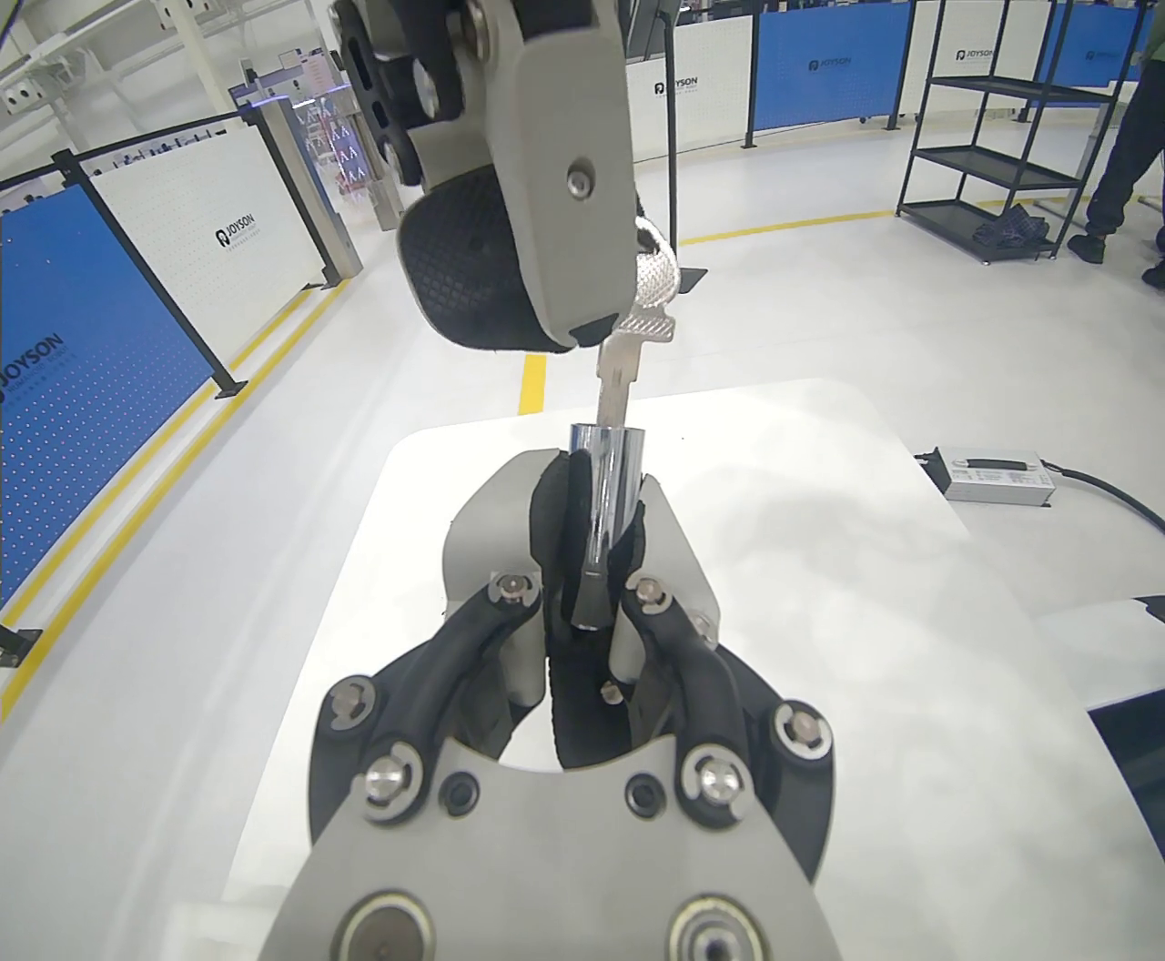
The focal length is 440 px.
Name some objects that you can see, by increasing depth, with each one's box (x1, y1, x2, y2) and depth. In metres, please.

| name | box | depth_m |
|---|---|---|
| silver power adapter | [919, 447, 1056, 506] | 1.030 |
| black metal shelf rack | [896, 0, 1145, 263] | 2.252 |
| white barrier panel | [93, 127, 323, 362] | 2.313 |
| blue barrier panel | [755, 4, 909, 129] | 3.775 |
| white barrier panel | [627, 17, 751, 160] | 3.857 |

